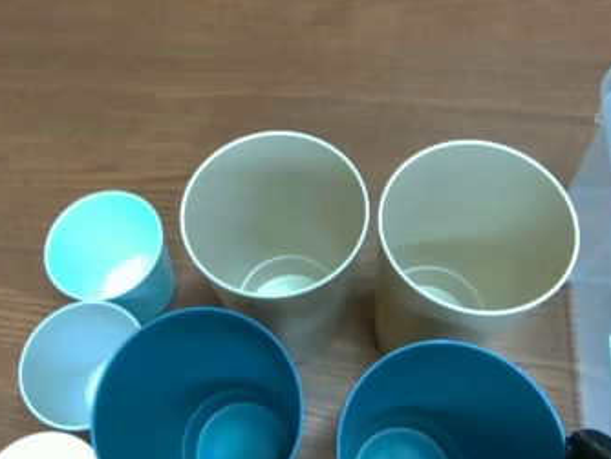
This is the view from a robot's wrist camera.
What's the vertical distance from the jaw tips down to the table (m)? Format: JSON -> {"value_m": 0.316}
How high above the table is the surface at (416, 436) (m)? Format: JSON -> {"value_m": 0.030}
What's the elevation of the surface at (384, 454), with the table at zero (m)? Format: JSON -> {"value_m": 0.028}
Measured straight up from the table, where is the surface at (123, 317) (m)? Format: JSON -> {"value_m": 0.070}
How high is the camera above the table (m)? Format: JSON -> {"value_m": 0.416}
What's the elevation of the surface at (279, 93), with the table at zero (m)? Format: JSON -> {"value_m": 0.000}
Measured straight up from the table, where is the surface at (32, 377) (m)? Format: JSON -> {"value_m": 0.076}
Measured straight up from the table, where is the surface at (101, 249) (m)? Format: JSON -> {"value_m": 0.048}
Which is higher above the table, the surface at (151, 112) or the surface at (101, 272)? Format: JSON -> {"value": "surface at (101, 272)"}
